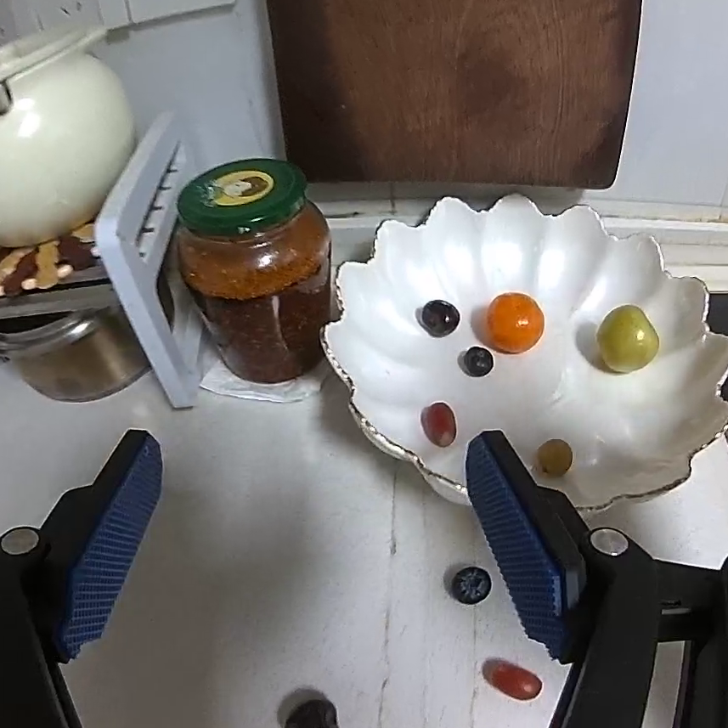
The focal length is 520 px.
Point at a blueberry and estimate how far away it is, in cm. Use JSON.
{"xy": [439, 317], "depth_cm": 37.6}
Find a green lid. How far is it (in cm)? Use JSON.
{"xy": [251, 194], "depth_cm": 31.2}
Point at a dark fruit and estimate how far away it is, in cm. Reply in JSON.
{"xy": [312, 723], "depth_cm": 19.1}
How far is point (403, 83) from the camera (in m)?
0.344
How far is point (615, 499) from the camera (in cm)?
22.1
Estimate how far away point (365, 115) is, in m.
0.364
